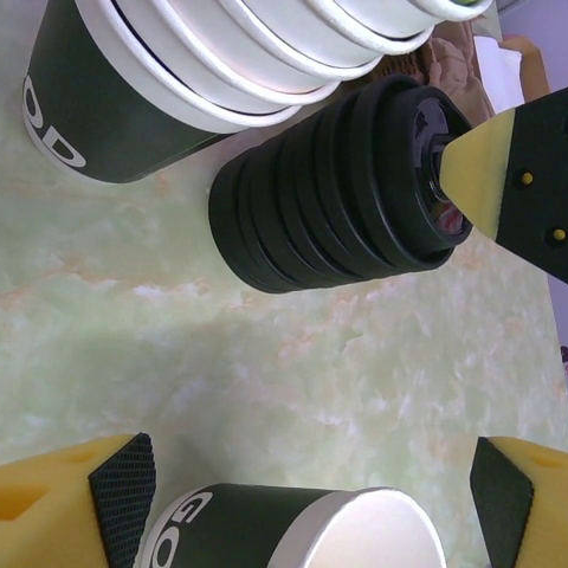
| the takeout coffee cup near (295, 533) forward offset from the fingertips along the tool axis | 22 millimetres |
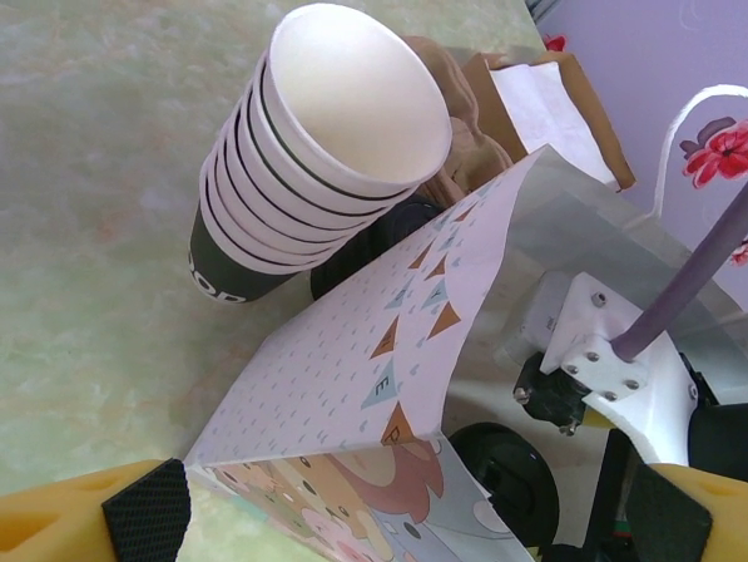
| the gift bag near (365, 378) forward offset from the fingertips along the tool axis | 61 millimetres |
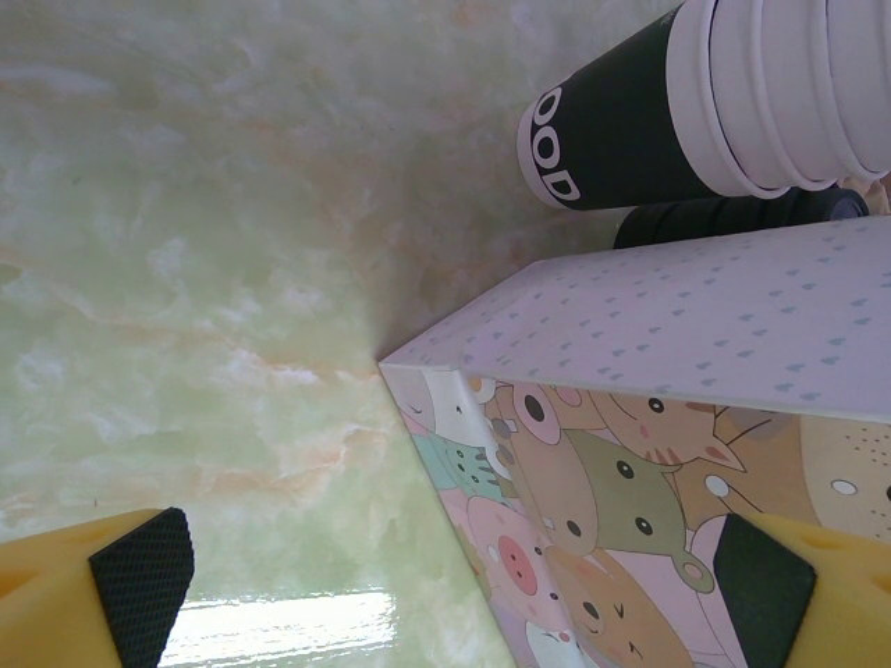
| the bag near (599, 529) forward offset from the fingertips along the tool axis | 52 millimetres |
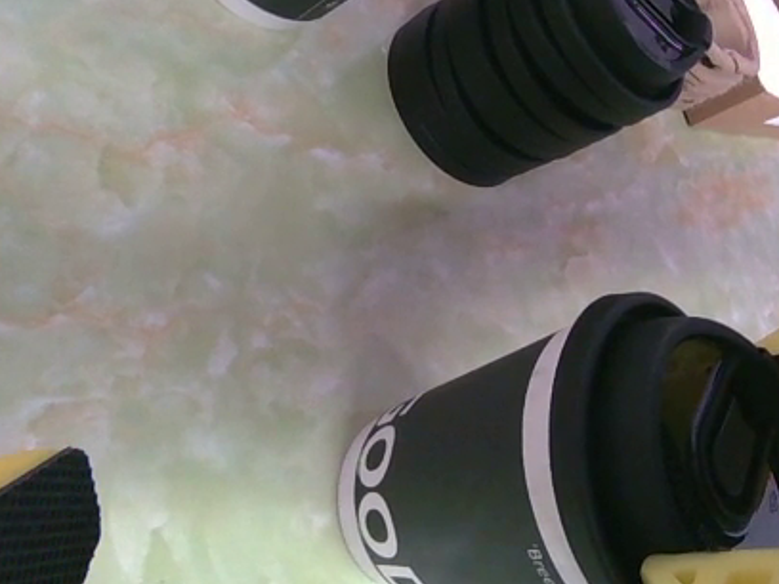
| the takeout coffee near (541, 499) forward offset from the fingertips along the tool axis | 50 millimetres |
